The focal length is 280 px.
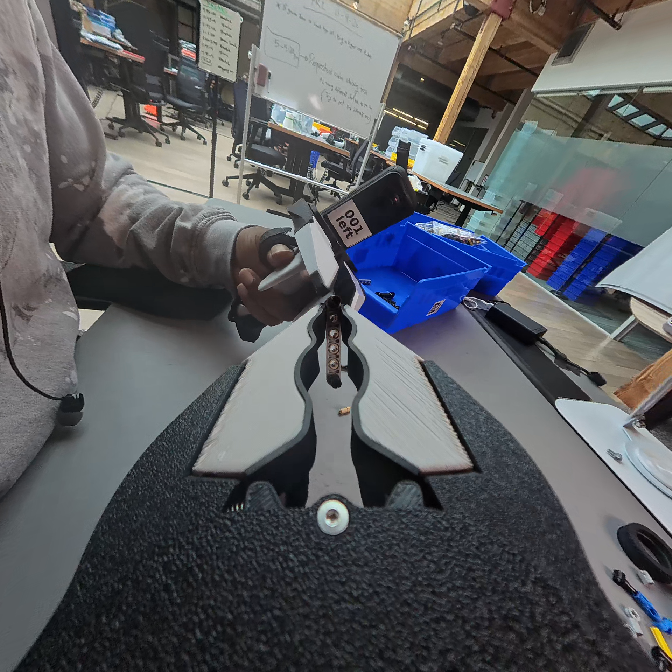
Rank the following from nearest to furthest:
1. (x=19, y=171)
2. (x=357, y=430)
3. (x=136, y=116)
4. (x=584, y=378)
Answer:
(x=357, y=430) < (x=19, y=171) < (x=584, y=378) < (x=136, y=116)

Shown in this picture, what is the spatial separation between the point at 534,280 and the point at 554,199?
1192 millimetres

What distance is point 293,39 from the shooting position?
1774 mm

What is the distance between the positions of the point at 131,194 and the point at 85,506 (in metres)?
0.285

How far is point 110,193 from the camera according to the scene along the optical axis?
287 mm

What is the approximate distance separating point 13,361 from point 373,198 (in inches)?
11.29

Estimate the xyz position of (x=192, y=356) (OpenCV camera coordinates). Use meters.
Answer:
(-0.142, 0.020, 0.278)

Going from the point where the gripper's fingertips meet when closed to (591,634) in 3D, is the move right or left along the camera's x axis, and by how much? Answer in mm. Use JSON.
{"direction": "right", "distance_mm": 38}

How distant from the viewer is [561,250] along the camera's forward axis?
4.375 m

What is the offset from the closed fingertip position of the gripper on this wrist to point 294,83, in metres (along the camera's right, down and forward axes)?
(-0.280, -1.695, 1.753)

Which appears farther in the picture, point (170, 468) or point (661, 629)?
point (661, 629)

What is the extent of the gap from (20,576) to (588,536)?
406 mm

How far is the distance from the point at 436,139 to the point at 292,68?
3.831 m

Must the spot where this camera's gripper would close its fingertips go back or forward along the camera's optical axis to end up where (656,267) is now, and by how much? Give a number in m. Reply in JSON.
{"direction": "forward", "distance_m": 0.226}

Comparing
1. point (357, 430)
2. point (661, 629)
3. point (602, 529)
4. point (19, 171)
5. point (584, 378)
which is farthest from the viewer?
point (584, 378)

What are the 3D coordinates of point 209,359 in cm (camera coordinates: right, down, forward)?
(-12.7, 2.4, 28.2)

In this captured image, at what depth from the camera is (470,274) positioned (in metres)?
0.475

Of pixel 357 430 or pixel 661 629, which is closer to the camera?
pixel 357 430

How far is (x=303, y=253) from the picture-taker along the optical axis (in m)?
0.169

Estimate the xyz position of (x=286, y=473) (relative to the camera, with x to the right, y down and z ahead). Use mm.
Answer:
(-12, 34, 70)

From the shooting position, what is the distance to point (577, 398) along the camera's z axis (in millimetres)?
451

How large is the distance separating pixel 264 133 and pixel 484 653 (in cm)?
378.4

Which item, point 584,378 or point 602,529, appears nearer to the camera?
point 602,529

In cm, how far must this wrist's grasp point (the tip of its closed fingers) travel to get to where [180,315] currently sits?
23.3

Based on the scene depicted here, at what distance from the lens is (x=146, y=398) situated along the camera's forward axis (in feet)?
0.754

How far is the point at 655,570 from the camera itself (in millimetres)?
237

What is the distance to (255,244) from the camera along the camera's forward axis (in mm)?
264
